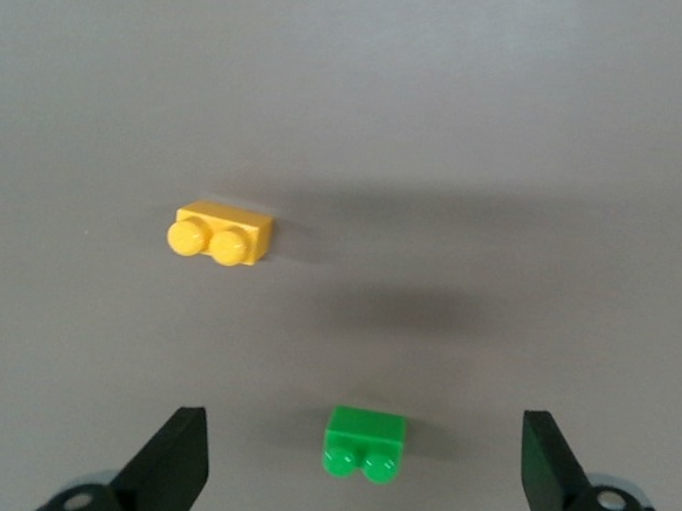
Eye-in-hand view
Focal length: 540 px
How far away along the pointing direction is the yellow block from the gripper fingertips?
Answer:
224 millimetres
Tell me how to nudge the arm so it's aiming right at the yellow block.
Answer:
111 millimetres left, 32 millimetres up
